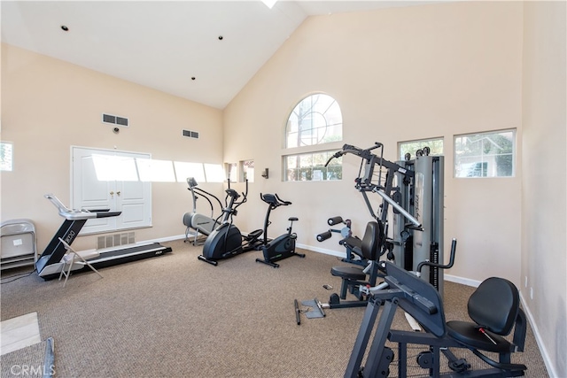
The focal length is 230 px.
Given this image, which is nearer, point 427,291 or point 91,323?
point 427,291

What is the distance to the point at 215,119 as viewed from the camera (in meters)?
7.03

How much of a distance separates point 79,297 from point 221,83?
5385 millimetres

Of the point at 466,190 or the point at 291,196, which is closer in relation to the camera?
the point at 466,190

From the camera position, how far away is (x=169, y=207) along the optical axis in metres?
6.04

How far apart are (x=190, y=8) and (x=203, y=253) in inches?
176

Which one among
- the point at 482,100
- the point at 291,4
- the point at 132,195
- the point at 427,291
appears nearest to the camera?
the point at 427,291

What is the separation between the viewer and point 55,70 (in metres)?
4.35

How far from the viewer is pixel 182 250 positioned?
5105 mm

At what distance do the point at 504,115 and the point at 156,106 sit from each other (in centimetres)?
684

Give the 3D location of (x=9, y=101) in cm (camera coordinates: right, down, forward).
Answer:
(-469, -150, 388)

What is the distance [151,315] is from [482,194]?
4512 mm

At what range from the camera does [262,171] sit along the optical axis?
5.98 metres

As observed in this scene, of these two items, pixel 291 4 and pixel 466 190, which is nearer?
pixel 466 190

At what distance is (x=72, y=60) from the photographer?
14.7 ft

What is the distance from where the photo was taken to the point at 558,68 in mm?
1645

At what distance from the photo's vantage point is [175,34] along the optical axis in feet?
14.6

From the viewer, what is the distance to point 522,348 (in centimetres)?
142

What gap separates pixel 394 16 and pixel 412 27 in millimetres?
404

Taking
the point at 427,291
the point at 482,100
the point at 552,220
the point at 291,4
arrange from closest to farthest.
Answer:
the point at 427,291, the point at 552,220, the point at 482,100, the point at 291,4

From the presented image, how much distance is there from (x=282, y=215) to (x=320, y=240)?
2.33 metres

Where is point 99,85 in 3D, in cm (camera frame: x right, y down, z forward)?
(-396, -223, 488)

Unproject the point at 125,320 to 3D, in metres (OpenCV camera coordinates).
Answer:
(-1.70, 1.41, 2.44)
